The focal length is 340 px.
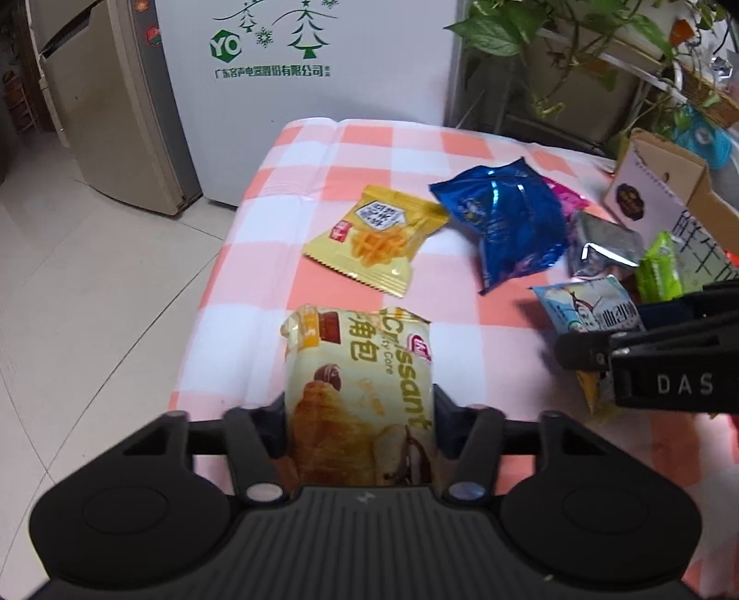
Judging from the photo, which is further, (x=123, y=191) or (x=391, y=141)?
(x=123, y=191)

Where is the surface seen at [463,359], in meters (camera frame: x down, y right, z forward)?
(0.026, 0.051, 0.174)

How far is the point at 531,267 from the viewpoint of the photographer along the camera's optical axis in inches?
7.96

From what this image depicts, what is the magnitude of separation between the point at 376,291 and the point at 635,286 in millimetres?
183

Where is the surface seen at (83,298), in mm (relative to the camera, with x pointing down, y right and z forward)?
(-24, -619, 568)

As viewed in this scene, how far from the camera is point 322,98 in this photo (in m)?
0.403

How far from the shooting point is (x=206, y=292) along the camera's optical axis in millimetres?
204

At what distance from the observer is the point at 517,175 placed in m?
0.194

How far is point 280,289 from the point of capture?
201mm

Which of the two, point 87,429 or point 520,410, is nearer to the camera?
point 520,410

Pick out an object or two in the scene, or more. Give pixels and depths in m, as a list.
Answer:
- checked table (324, 153): 0.312 m
- white fridge (300, 93): 0.407 m
- cream croissant packet (360, 369): 0.121 m
- yellow waffle packet (374, 240): 0.202 m
- shiny blue bag (508, 226): 0.184 m

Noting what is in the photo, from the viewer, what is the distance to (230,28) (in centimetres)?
34.7

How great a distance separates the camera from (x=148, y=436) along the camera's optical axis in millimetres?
75

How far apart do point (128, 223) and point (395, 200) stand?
0.795 metres

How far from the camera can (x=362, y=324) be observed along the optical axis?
0.137m

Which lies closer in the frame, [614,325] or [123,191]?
[614,325]

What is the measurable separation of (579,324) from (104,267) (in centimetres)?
85.3
